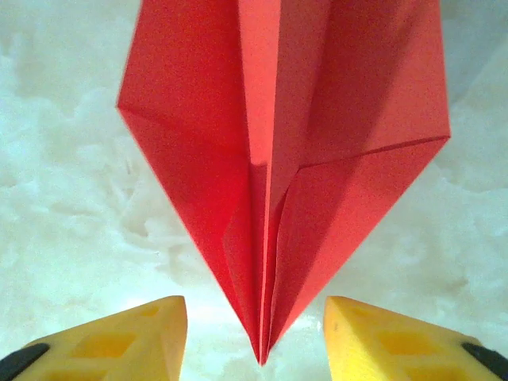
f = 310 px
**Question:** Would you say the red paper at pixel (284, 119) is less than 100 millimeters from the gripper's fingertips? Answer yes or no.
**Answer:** Yes

